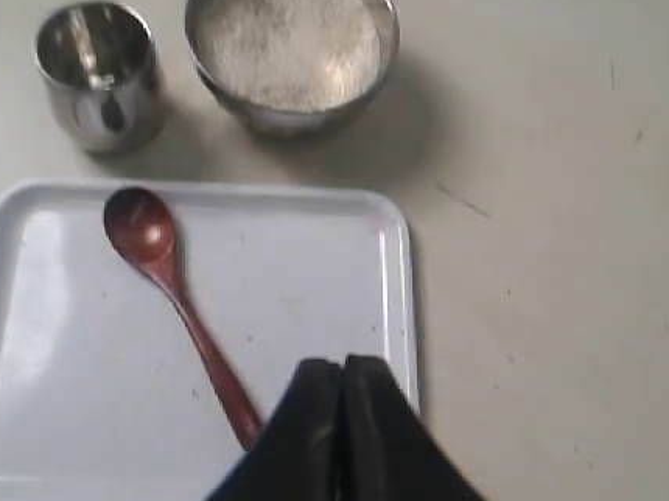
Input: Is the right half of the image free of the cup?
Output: yes
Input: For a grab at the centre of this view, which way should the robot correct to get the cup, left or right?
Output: left
